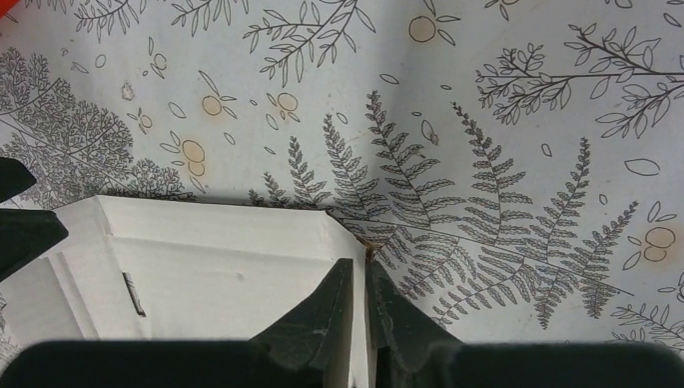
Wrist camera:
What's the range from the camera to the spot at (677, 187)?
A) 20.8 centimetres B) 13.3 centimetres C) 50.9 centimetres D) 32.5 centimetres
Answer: B
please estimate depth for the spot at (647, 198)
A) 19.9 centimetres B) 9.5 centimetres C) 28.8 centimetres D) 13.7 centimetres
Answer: D
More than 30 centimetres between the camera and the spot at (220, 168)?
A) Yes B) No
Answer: B
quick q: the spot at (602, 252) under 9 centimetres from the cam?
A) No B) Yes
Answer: A
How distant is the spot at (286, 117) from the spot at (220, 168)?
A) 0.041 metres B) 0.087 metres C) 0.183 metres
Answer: A
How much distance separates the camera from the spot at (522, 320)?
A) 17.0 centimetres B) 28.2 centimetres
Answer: A
